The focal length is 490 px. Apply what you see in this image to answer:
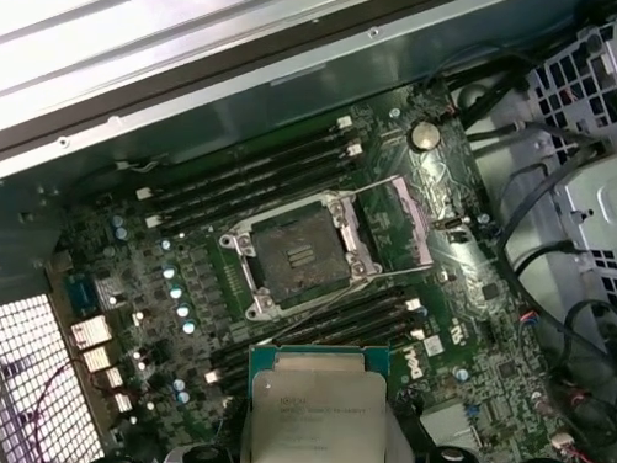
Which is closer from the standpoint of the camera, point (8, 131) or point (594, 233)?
point (8, 131)

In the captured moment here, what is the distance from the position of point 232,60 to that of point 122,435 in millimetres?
263

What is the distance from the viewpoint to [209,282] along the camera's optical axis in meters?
0.344

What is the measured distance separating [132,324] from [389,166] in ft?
0.715

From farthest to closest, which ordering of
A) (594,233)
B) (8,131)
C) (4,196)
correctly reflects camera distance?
(594,233)
(4,196)
(8,131)

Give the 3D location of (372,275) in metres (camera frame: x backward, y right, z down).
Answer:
(-0.351, 0.045, 0.031)

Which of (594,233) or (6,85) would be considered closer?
(594,233)

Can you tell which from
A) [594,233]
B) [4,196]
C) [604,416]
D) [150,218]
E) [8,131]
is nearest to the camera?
[8,131]

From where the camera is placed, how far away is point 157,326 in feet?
1.142

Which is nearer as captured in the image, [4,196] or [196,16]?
[4,196]

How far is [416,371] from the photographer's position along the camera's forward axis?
359 millimetres

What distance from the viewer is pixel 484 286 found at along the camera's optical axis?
14.22 inches

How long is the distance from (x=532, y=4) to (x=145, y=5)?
27.1cm

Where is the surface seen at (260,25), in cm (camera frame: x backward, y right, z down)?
(-37.1, -3.7, -15.9)

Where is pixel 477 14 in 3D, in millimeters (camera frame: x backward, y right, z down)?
(-219, 75, -97)

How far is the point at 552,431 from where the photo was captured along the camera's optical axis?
0.364 metres

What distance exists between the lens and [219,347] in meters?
0.350

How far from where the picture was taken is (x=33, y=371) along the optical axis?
0.868 feet

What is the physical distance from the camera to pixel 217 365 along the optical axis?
1.119 ft

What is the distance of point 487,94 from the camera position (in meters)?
0.370

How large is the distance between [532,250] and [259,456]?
0.974 feet

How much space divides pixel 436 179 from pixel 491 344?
12.7 cm

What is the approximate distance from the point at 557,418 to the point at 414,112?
9.77 inches
